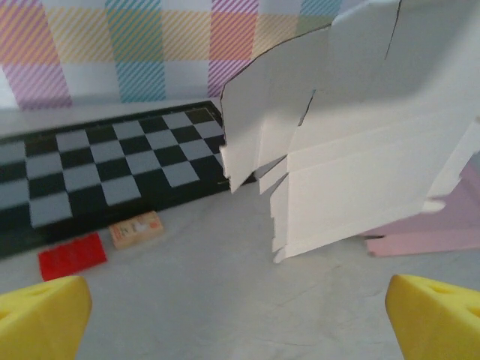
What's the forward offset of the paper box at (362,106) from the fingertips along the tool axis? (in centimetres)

Depth-wise, along the approach, the paper box at (362,106) lies in front of the fingers by 15.3 cm.

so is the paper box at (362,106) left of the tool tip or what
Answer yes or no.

no

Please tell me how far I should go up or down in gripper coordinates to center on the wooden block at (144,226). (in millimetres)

The TCP, moving up or down in the tool frame to center on the wooden block at (144,226), needs to go 139 mm down.

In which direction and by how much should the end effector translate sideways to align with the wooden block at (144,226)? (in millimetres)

Measured sideways from the fingers, the position of the wooden block at (144,226) is 113 mm to the left.

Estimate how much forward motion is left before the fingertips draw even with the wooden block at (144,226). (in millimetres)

Depth-wise, along the approach, the wooden block at (144,226) lies in front of the fingers by 235 mm.

